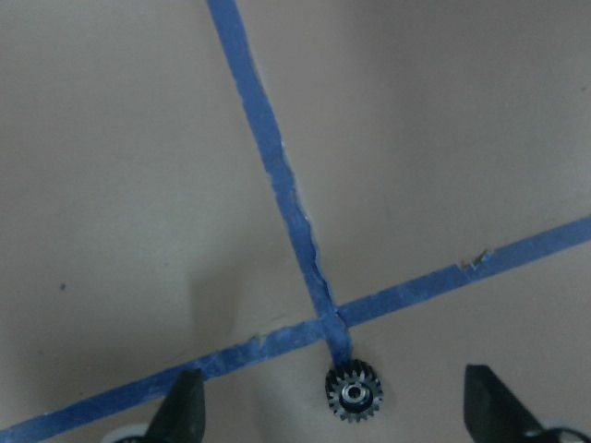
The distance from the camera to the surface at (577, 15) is 16 cm.
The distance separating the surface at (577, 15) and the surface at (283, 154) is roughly 13 cm.
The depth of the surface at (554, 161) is 17 cm.
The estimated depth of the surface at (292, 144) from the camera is 16 cm.
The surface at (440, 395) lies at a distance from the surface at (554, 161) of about 11 cm.
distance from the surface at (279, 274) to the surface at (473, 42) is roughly 12 cm
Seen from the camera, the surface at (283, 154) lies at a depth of 16 cm.
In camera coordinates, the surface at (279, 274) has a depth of 17 cm.
